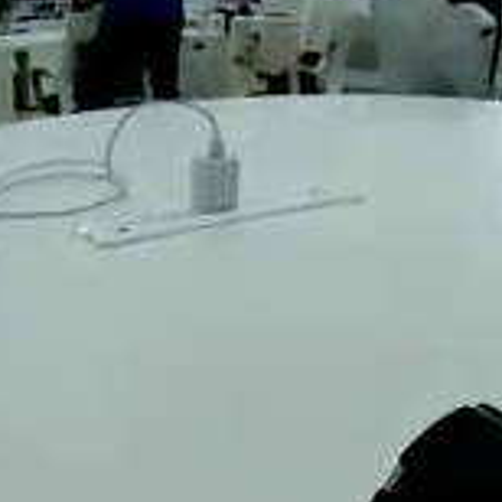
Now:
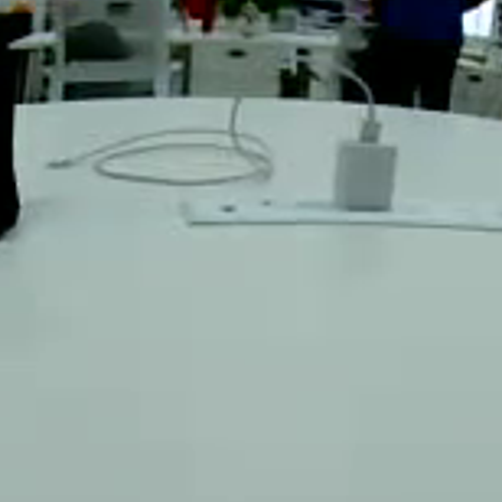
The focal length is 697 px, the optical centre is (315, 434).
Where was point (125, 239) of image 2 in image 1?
[61, 268]
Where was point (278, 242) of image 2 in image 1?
[176, 249]
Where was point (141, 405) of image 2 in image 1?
[182, 379]
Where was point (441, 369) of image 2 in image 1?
[343, 316]
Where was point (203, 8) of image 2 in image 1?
out of view
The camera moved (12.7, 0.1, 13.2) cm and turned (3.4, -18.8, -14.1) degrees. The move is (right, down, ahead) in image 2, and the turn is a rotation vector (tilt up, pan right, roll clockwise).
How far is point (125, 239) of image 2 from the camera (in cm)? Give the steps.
In image 1: (61, 268)
Lens distortion: too large to triangulate
Depth ≈ 41.3 cm
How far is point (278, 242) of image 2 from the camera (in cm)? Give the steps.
In image 1: (176, 249)
Lens distortion: too large to triangulate
Depth ≈ 42.9 cm
